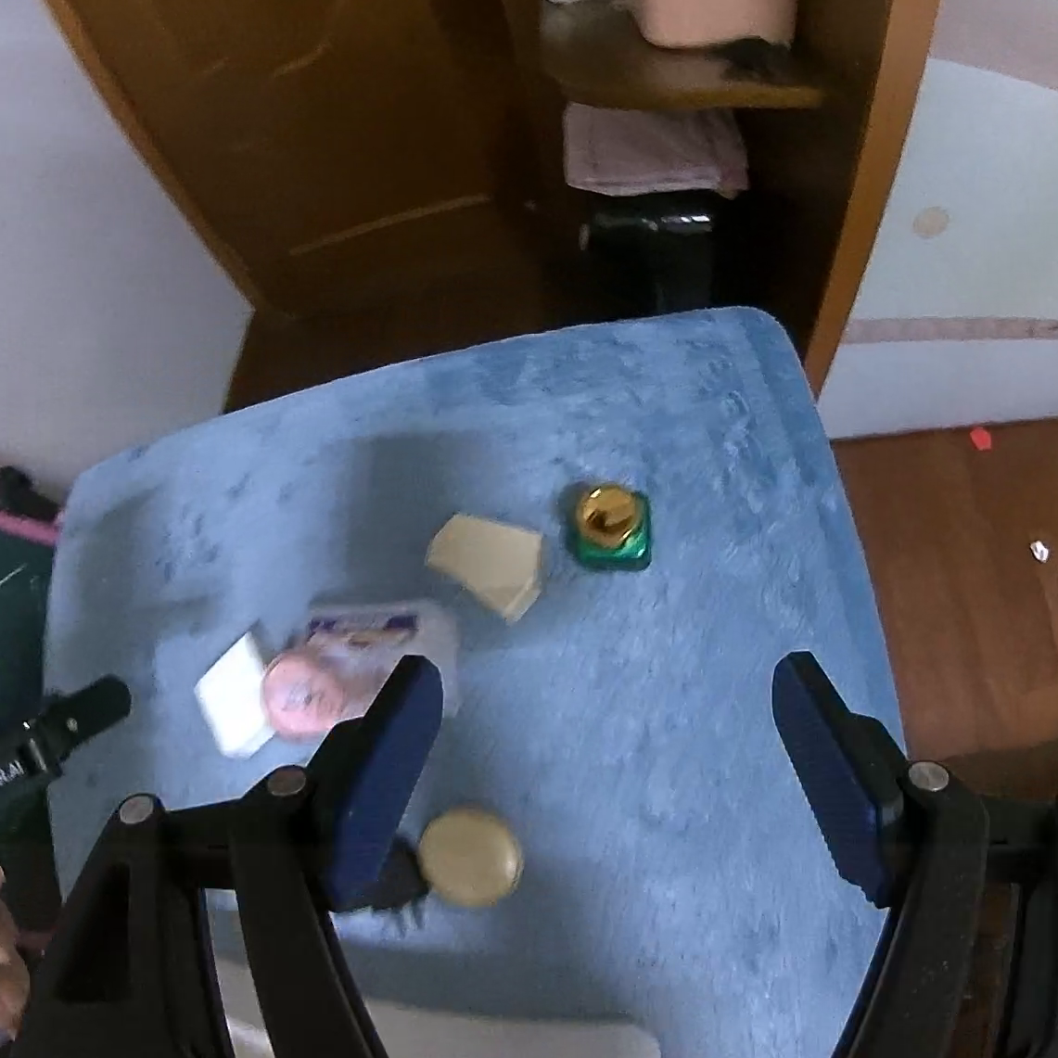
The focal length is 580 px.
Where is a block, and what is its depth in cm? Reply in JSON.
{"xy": [490, 562], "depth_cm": 28.7}
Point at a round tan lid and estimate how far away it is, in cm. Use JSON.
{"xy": [471, 858], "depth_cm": 23.8}
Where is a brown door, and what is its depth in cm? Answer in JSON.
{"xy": [275, 89], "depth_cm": 73.6}
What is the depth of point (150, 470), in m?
0.369
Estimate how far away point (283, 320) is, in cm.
129.8
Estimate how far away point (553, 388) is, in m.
0.348
